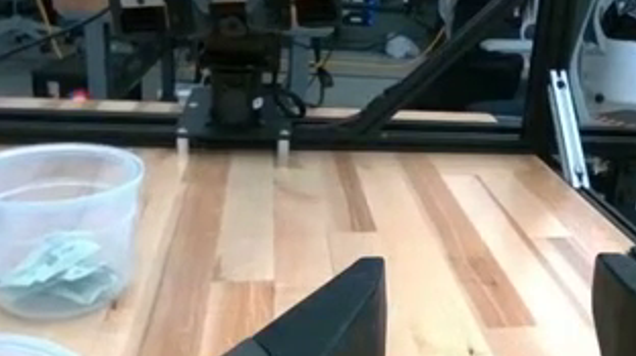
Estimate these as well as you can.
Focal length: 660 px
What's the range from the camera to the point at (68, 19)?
The camera is 200.9 centimetres from the point at (68, 19).

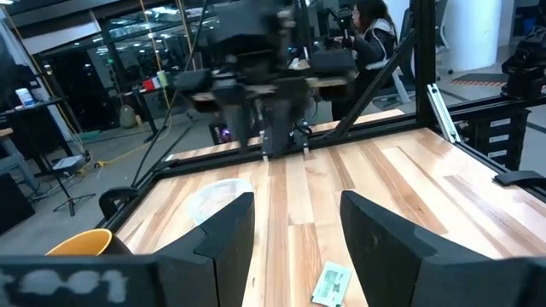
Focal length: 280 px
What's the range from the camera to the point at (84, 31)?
The camera is 416.9 centimetres from the point at (84, 31).

